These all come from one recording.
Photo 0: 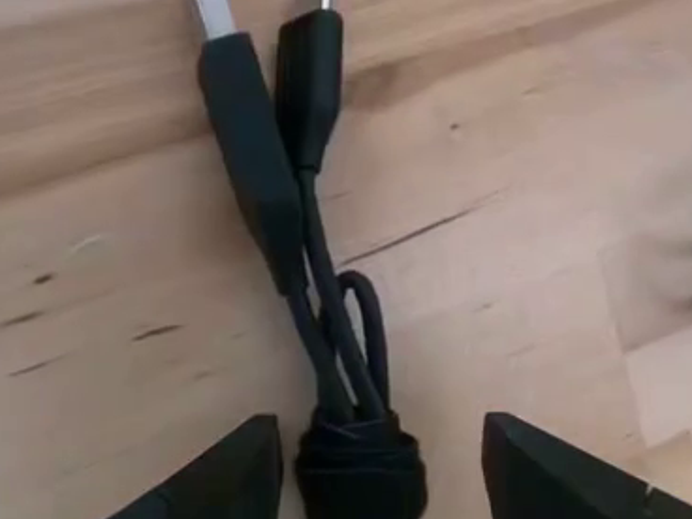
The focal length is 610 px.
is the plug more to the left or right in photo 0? left
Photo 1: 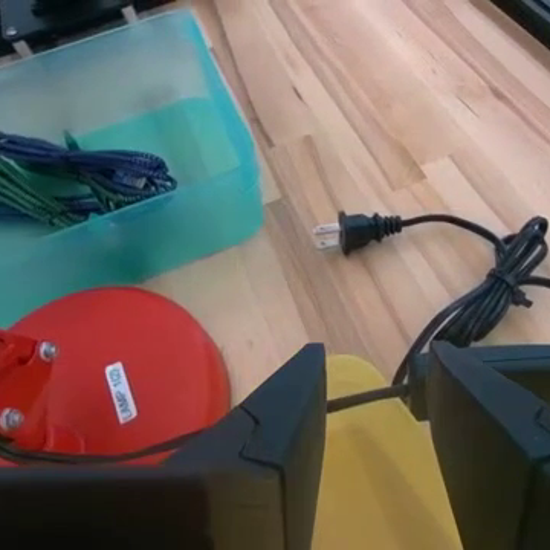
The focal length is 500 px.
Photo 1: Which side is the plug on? right
